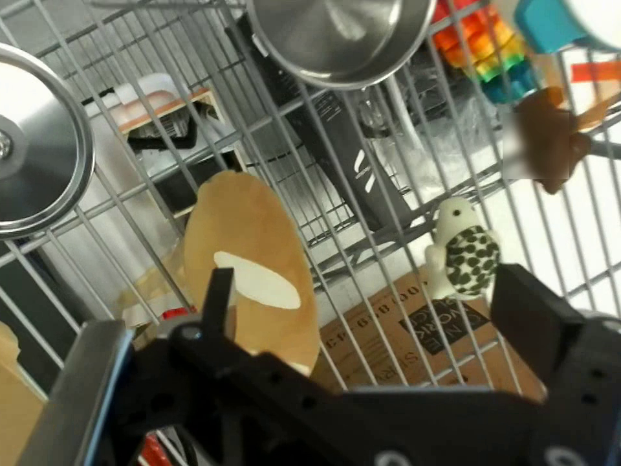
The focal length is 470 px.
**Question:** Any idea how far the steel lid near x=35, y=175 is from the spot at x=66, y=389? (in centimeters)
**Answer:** approximately 19.4 centimeters

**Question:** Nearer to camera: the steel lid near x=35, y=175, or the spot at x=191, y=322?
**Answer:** the spot at x=191, y=322

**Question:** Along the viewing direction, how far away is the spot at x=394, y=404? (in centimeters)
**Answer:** approximately 9.5 centimeters

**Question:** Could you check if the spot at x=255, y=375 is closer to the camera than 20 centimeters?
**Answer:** yes

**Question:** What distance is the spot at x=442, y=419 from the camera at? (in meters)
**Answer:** approximately 0.091 meters

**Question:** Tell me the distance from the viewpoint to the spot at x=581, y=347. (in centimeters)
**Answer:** approximately 10.6 centimeters

